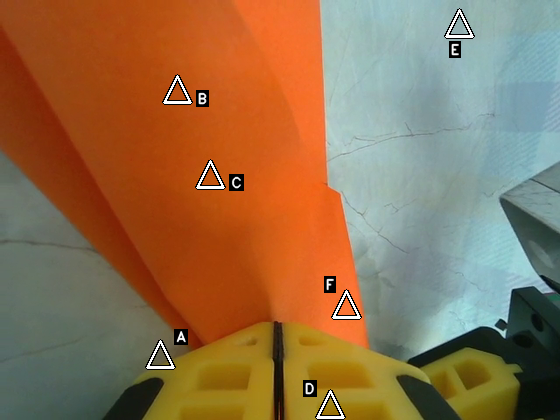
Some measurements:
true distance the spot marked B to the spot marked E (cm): 13
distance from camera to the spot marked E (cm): 14
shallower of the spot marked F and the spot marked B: spot marked B
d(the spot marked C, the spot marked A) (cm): 4
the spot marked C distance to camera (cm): 7
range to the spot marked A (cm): 7
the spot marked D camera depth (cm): 6
